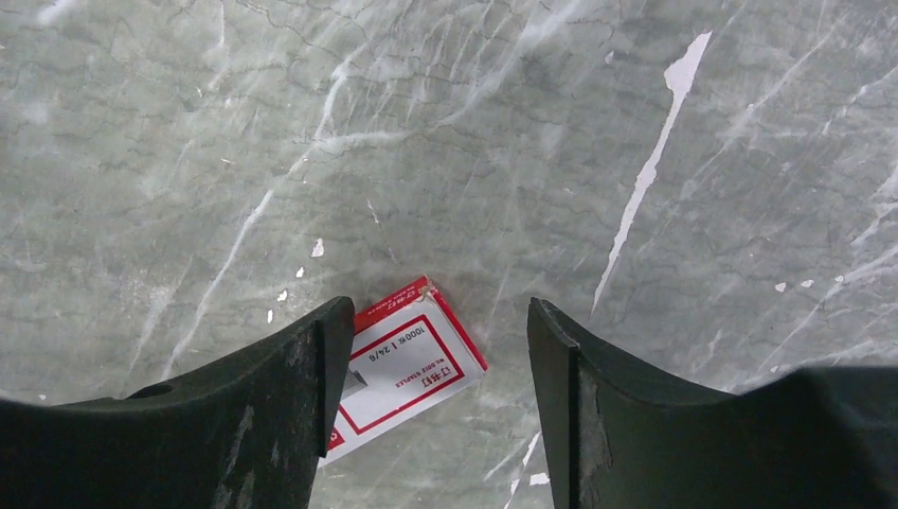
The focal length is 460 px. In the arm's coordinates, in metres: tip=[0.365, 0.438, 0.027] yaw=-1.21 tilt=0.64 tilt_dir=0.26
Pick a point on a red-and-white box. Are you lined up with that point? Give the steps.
Red-and-white box: pixel (416, 361)
Spot straight below the gripper: (439, 305)
Offset right in the image ≈ -0.009 m
Offset up in the image ≈ -0.020 m
Image right, in the arm's axes = (cos(yaw), sin(yaw)) = (cos(-1.21), sin(-1.21)) = (0.353, -0.936)
Image up, in the arm's axes = (-sin(yaw), cos(yaw)) = (0.936, 0.353)
Move = offset right × image right + offset up × image up = -0.009 × (0.353, -0.936) + (-0.020) × (0.936, 0.353) = (-0.022, 0.001) m
Target = tip + move = (0.365, 0.438) + (-0.022, 0.001) = (0.343, 0.439) m
Length of the move = √((-0.022)² + 0.001²) = 0.022 m
Lined up (within 0.02 m)? 0.022 ≥ 0.02, so no
